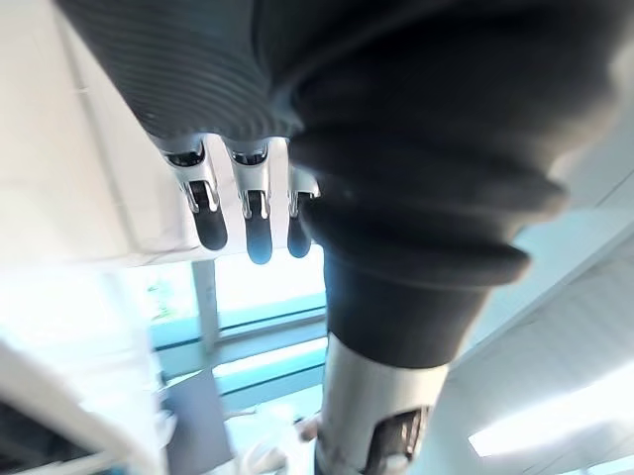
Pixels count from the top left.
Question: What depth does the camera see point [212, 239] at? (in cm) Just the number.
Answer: 16.9

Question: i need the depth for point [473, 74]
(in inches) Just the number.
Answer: 1.9

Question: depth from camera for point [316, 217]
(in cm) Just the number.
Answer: 7.0

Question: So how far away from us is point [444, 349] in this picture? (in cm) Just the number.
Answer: 7.1

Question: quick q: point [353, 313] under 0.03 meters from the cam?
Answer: no

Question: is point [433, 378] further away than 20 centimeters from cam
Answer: no

